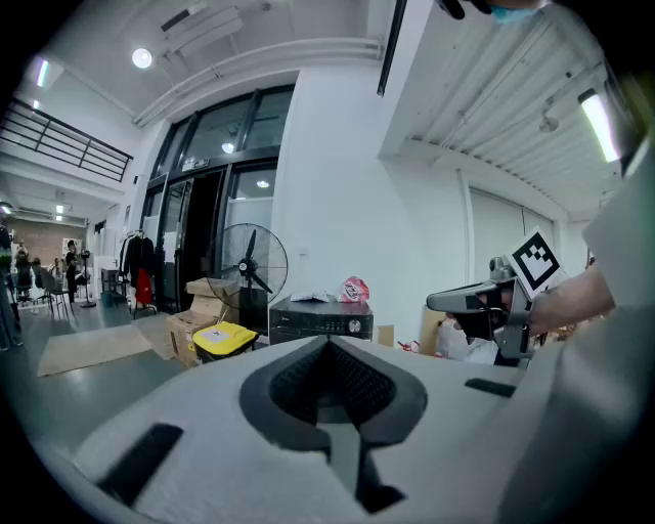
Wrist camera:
Input: Does the spot at pixel 384,159 sit beyond the 270 cm mark from the camera?
Output: no
Input: Range to the spot at pixel 391,288?
Output: about 153 cm
Input: Could you check which is nearer to the camera, the spot at pixel 295,251 or the spot at pixel 297,320?
Output: the spot at pixel 297,320
Input: At what distance from the camera does the spot at pixel 250,203 appear?
Output: about 201 cm
Input: Find the distance between the spot at pixel 227,229 and the camera.
Output: about 126 cm
Input: Compute the depth of the spot at pixel 296,120 in camera coordinates.
Output: about 166 cm
Input: Measure the spot at pixel 295,251 to the spot at pixel 296,120, straight line.
Output: about 183 cm
